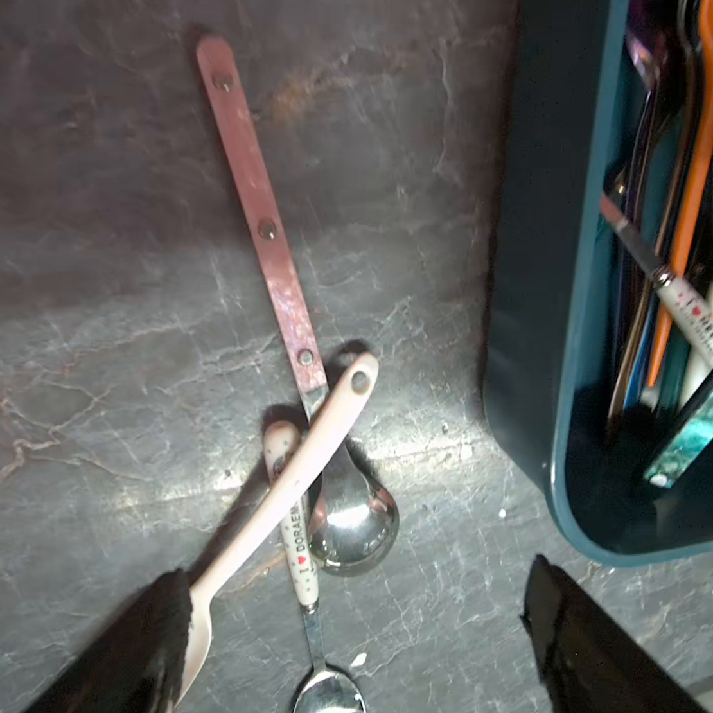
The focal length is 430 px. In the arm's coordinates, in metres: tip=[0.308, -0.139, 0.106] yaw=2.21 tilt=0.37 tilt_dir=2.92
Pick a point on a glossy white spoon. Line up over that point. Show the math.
Glossy white spoon: pixel (283, 489)
Spot straight below the gripper: (304, 437)
Error right in the picture: about -0.009 m
Error up in the picture: about -0.018 m
Picture right, in the arm's axes = (cos(yaw), sin(yaw)) = (cos(2.21), sin(2.21)) = (-0.597, 0.803)
Picture up, in the arm's axes = (-sin(yaw), cos(yaw)) = (-0.803, -0.597)
Move = error right * picture right + error up * picture up = -0.009 * (-0.597, 0.803) + (-0.018) * (-0.803, -0.597) = (0.020, 0.004) m
Goal = tip + move = (0.308, -0.139) + (0.020, 0.004) = (0.328, -0.135) m
Length of the move = sqrt(0.020^2 + 0.004^2) = 0.02040 m
Lined up before moving (within 0.02 m)? 0.02040 >= 0.02, so no
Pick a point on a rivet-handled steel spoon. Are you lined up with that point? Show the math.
Rivet-handled steel spoon: pixel (257, 229)
Spot straight below the gripper: (304, 437)
Error right in the picture: about -0.013 m
Error up in the picture: about 0.073 m
Picture right, in the arm's axes = (cos(yaw), sin(yaw)) = (cos(2.21), sin(2.21)) = (-0.597, 0.803)
Picture up, in the arm's axes = (-sin(yaw), cos(yaw)) = (-0.803, -0.597)
Move = error right * picture right + error up * picture up = -0.013 * (-0.597, 0.803) + 0.073 * (-0.803, -0.597) = (-0.051, -0.054) m
Goal = tip + move = (0.308, -0.139) + (-0.051, -0.054) = (0.257, -0.193) m
Length of the move = sqrt((-0.051)^2 + (-0.054)^2) = 0.074 m
Lined up (within 0.02 m)? 0.074 >= 0.02, so no
